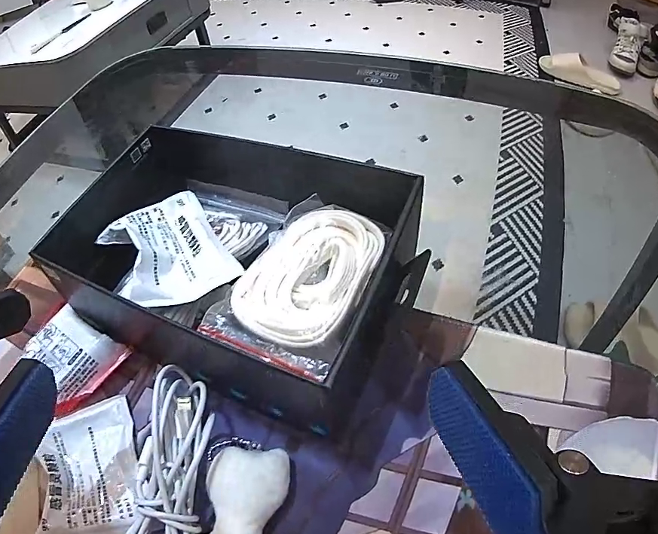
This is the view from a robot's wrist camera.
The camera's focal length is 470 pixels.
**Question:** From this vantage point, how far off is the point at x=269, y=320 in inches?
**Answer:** Approx. 8.4 inches.

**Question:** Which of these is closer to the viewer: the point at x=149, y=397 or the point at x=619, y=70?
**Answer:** The point at x=149, y=397.

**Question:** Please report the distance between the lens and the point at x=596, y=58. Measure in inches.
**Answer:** Approx. 48.2 inches.

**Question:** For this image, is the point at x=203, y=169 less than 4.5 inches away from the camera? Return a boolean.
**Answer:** False

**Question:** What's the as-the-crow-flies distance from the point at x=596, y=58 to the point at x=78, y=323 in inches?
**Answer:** Approx. 62.9 inches.

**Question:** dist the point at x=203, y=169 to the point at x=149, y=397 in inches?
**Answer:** Approx. 5.7 inches.

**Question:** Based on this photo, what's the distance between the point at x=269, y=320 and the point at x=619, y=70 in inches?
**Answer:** Approx. 58.5 inches.

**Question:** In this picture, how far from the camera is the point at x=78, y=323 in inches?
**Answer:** Approx. 9.4 inches.

